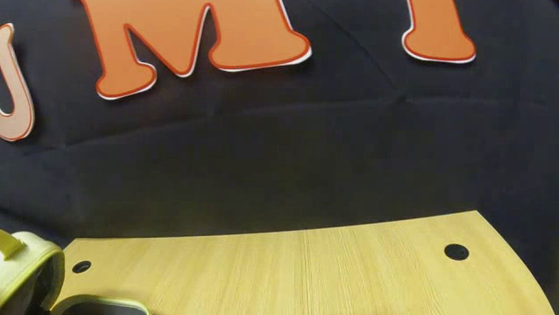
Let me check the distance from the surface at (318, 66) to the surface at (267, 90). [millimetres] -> It comes to 85 mm.
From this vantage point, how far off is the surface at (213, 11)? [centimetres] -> I'd say 35.2 cm.
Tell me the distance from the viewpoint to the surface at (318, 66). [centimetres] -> 39.5 cm, roughly.
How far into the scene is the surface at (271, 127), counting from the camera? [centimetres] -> 44.3 cm or so.
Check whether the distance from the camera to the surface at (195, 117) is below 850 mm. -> Yes
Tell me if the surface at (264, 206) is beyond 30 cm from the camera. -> Yes
